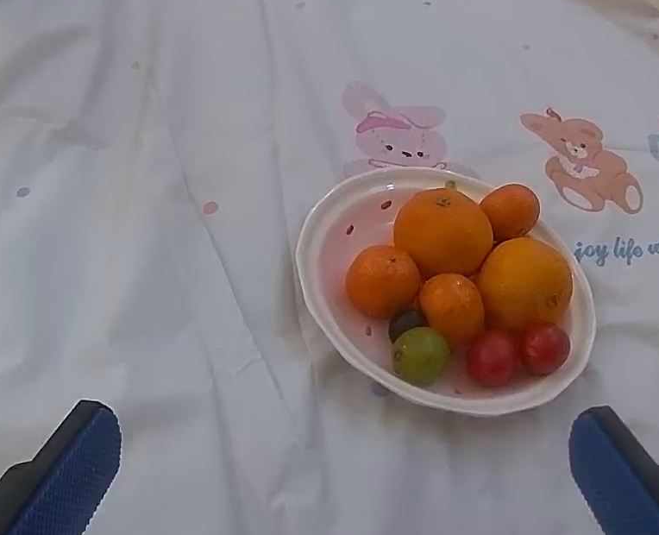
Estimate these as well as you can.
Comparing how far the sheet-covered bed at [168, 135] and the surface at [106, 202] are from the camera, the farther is the sheet-covered bed at [168, 135].
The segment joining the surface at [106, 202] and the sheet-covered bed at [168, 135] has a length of 8.1cm.
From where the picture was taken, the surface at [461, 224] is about 32.3cm away.
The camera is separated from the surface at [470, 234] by 32.3cm.
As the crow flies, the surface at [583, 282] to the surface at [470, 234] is 9.4cm.
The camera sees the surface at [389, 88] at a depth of 47.2cm.
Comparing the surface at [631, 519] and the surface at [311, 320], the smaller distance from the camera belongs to the surface at [631, 519].
